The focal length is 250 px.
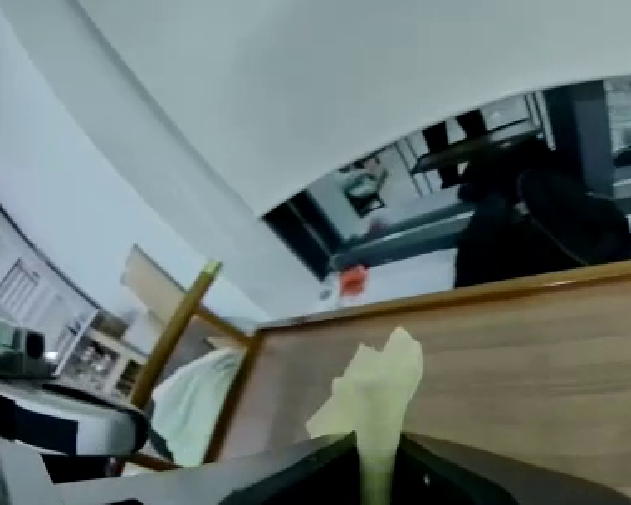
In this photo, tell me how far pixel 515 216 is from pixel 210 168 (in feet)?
2.666

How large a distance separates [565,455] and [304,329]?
1.049 ft

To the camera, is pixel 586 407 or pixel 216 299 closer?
pixel 586 407

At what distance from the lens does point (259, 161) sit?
674 millimetres

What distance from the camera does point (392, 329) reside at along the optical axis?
23.9 centimetres

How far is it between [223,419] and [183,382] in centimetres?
57.6

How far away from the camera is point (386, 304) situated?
0.830 ft

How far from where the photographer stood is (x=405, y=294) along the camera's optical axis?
26.00 inches

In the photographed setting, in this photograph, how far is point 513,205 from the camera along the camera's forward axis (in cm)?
44.2

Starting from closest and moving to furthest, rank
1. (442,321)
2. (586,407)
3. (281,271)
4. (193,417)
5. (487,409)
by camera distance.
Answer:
(586,407), (487,409), (442,321), (193,417), (281,271)

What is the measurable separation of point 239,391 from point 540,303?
40.7 cm

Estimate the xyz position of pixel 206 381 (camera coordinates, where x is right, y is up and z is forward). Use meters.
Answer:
(-0.355, -0.378, 0.710)

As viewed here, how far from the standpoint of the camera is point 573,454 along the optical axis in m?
0.065

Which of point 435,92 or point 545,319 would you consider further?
point 435,92

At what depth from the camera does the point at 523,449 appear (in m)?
0.090

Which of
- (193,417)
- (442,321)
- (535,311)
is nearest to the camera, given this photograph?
(535,311)

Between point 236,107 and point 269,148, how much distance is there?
0.127 m

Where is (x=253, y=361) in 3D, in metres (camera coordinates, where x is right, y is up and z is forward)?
(-0.107, -0.171, 0.386)

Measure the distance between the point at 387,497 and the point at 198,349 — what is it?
1.021 meters

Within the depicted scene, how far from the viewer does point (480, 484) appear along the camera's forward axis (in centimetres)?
3.9

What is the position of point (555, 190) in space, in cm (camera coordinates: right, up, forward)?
(46.7, 15.8, 37.5)

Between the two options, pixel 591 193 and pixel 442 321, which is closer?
pixel 442 321

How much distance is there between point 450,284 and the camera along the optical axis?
22.71 inches
